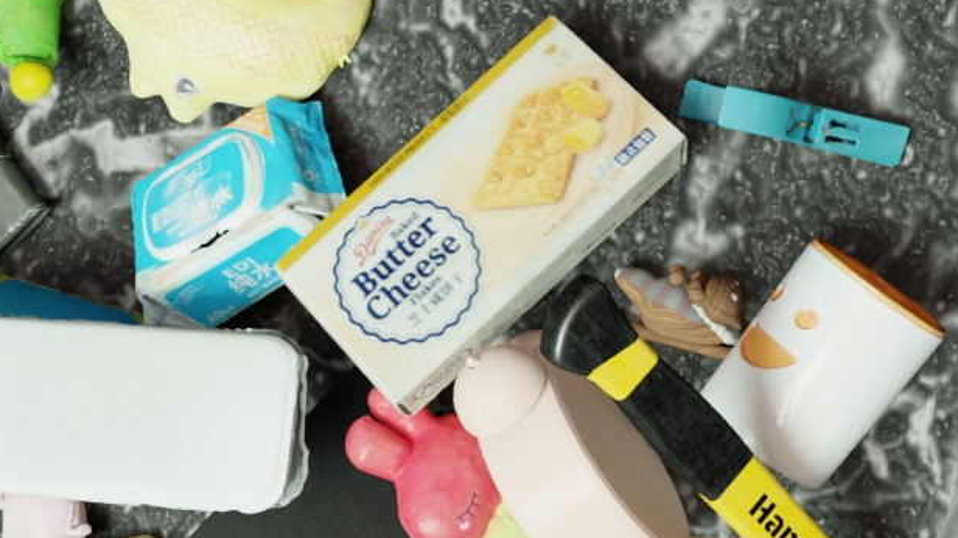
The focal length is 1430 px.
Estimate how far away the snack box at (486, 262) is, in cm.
77.0
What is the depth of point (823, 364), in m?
0.704
